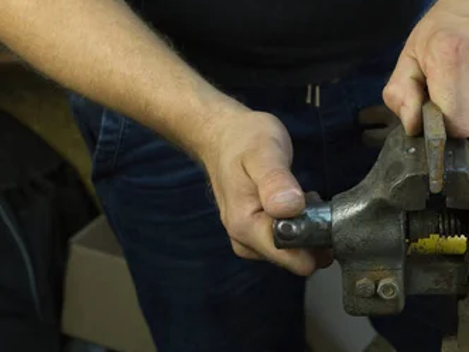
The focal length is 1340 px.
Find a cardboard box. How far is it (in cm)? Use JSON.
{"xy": [130, 332], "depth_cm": 170.8}
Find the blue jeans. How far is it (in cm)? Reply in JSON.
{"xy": [222, 289], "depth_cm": 127.9}
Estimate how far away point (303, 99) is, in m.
1.24
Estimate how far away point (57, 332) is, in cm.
173.2
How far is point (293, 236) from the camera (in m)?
0.94
